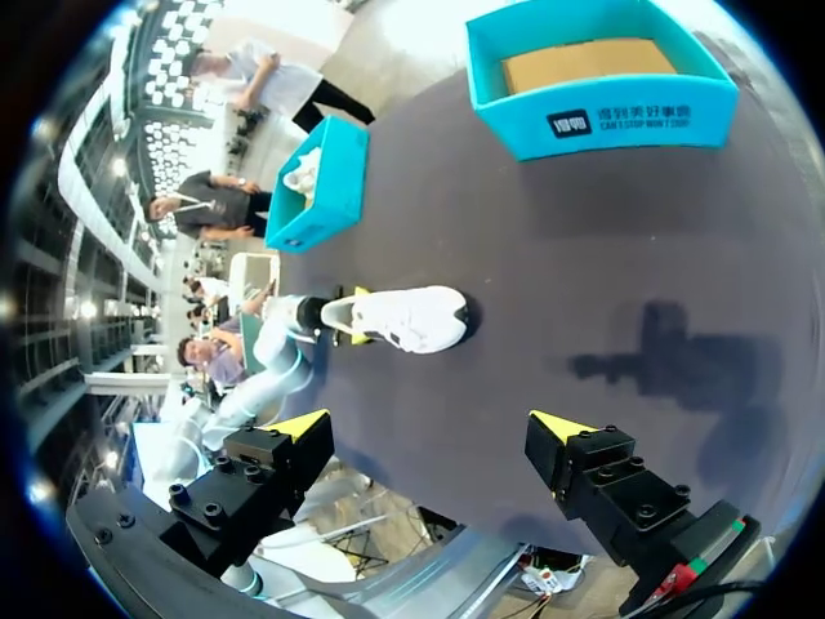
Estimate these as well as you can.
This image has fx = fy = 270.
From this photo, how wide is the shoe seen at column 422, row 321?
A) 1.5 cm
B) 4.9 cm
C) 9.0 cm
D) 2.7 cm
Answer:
C
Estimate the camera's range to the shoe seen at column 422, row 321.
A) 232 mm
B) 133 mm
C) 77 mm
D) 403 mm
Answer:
D
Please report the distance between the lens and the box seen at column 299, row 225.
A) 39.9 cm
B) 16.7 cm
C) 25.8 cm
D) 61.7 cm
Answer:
D
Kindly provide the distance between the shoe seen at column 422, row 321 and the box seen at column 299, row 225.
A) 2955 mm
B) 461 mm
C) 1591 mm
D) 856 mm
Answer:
B
